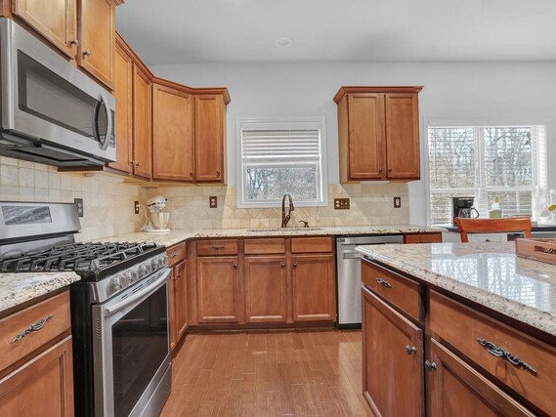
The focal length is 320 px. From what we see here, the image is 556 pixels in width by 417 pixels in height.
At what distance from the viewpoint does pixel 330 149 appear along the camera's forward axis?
3.55 metres

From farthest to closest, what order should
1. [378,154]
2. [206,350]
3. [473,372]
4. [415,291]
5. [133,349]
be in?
[378,154], [206,350], [133,349], [415,291], [473,372]

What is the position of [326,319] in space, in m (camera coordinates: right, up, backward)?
(0.43, -0.98, -2.86)

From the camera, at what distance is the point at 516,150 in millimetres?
3746

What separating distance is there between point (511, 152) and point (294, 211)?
8.45ft

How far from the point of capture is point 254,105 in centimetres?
349

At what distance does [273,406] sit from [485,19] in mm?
3489

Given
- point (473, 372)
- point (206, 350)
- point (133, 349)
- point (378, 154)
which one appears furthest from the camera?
point (378, 154)

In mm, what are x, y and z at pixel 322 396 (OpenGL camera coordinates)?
(261, -1096, -1890)

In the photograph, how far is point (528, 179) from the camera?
12.3ft

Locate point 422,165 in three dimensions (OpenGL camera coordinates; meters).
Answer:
(1.61, 0.48, -3.63)

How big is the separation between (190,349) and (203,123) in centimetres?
201

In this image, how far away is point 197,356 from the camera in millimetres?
2384

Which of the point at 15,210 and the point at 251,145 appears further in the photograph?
the point at 251,145

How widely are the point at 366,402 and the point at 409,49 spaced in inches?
127

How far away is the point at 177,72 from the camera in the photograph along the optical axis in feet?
11.4

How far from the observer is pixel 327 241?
288cm

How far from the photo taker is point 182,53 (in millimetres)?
3232

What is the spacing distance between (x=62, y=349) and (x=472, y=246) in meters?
1.75

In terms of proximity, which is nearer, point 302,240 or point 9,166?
point 9,166

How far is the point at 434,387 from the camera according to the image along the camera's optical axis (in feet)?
3.44

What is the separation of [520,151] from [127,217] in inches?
168

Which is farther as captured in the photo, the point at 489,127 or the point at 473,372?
the point at 489,127
